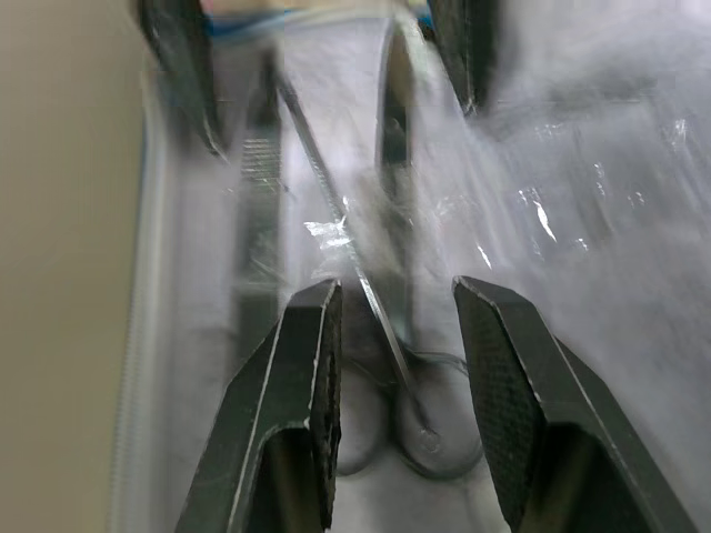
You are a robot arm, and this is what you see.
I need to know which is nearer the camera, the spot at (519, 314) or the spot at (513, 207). The spot at (519, 314)
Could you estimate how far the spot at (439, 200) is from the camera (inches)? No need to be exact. 4 in
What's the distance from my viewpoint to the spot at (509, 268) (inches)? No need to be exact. 4 in
